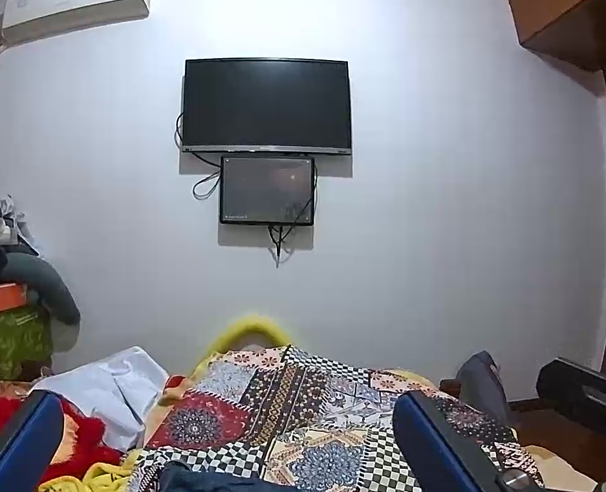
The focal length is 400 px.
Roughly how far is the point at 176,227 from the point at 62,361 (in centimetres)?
92.9

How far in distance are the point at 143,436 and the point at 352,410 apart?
47.4 cm

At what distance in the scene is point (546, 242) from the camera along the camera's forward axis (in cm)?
190.2

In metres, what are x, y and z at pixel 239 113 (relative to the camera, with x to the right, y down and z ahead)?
(-0.260, -0.585, 1.666)

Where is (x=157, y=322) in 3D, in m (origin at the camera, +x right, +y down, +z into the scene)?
(-0.673, 0.353, 1.740)

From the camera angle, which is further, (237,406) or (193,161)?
(193,161)

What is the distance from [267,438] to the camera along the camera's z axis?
719 mm

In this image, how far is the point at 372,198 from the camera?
70.99 inches

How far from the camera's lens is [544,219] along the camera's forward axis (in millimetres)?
1896

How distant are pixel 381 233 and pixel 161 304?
106.8cm

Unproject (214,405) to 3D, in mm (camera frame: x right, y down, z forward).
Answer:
(-187, 350, 808)

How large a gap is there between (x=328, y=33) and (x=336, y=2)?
20.1 cm

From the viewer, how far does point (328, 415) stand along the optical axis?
843 millimetres

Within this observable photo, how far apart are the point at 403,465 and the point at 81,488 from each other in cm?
52.3

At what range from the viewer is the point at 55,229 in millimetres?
1670

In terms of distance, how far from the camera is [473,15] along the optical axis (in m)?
1.83

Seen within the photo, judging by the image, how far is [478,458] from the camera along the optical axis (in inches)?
3.33

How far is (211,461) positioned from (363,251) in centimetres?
133.1

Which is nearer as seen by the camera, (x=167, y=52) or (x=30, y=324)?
(x=30, y=324)

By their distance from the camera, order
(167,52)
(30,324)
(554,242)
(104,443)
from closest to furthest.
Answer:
1. (104,443)
2. (30,324)
3. (167,52)
4. (554,242)

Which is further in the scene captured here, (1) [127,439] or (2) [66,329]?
(2) [66,329]

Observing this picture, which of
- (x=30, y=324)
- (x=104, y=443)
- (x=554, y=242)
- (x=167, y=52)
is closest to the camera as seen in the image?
(x=104, y=443)

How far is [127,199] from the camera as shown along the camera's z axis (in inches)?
67.06
